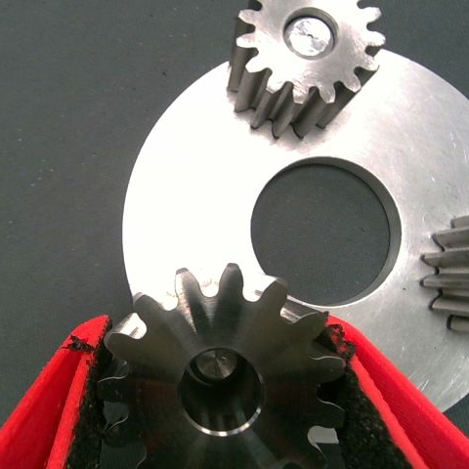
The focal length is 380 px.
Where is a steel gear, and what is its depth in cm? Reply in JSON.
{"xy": [460, 277], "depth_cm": 11.1}
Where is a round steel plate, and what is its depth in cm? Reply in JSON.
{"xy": [410, 136], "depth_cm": 13.1}
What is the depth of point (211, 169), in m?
0.131
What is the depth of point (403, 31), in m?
0.144
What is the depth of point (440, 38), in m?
0.144
